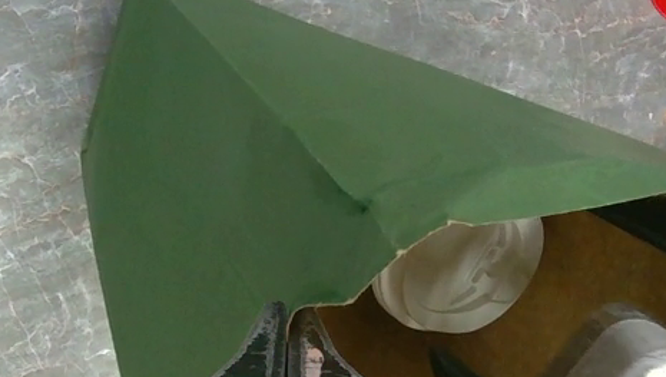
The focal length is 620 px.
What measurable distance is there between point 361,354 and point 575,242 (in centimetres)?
11.0

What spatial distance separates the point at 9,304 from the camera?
33.6cm

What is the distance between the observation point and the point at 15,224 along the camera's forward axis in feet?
1.09

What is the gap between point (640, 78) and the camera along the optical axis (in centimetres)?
55.1

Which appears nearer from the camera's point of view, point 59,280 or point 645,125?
point 59,280

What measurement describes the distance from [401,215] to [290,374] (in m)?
0.04

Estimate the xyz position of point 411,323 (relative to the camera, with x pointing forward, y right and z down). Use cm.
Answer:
(29.2, 3.7, 6.4)

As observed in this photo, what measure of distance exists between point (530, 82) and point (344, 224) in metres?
0.41

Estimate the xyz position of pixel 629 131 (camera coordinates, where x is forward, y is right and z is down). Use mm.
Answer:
(554, 255, -48)

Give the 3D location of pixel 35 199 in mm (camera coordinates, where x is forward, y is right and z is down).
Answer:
(336, -166, 6)

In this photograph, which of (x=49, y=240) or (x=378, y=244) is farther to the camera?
(x=49, y=240)

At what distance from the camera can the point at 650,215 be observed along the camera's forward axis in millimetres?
199

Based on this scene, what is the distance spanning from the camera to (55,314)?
1.144 ft

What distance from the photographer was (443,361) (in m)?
0.28

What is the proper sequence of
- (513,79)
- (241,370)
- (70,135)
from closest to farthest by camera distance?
(241,370) → (70,135) → (513,79)

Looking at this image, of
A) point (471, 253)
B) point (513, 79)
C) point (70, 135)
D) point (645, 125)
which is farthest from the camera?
point (645, 125)

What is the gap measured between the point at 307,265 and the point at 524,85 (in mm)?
401

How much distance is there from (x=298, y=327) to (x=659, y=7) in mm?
534

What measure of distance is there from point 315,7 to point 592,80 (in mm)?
255

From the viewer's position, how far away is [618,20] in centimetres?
52.6

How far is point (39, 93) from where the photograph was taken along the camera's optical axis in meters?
0.33

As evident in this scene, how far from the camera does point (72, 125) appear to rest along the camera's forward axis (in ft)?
1.11
